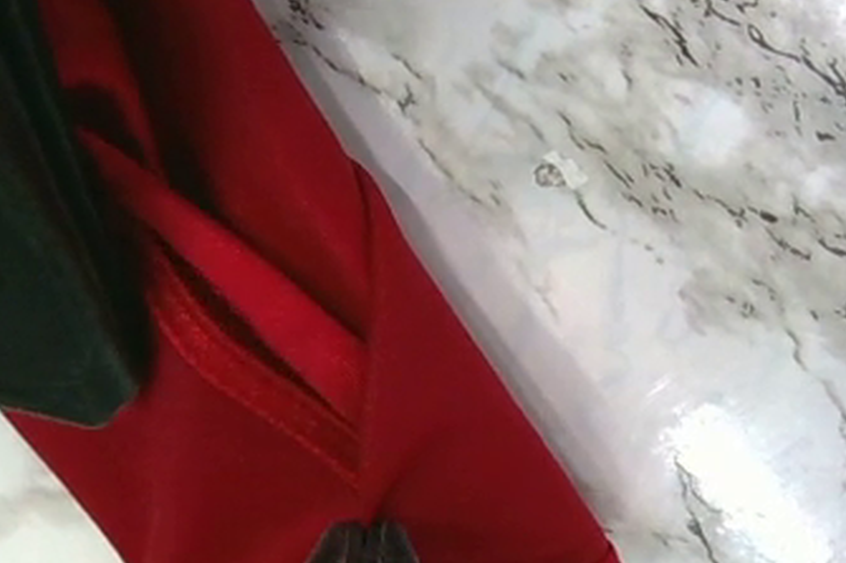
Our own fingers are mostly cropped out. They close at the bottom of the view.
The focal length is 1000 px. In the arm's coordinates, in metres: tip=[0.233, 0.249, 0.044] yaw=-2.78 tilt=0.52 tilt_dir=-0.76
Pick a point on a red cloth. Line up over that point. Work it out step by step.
Red cloth: pixel (319, 392)
Spot straight below the gripper: (414, 461)
Offset right in the picture ≈ -0.011 m
Offset up in the picture ≈ 0.019 m
Picture right, in the arm's axes = (cos(yaw), sin(yaw)) = (cos(-2.78), sin(-2.78)) = (-0.935, -0.354)
Picture up, in the arm's axes = (-sin(yaw), cos(yaw)) = (0.354, -0.935)
Move = offset right * picture right + offset up * picture up = -0.011 * (-0.935, -0.354) + 0.019 * (0.354, -0.935) = (0.017, -0.014) m
Target = tip + move = (0.233, 0.249) + (0.017, -0.014) = (0.250, 0.235) m
Length of the move = sqrt(0.017^2 + (-0.014)^2) = 0.022 m
Lined up before the move (within 0.02 m)? 0.022 >= 0.02, so no
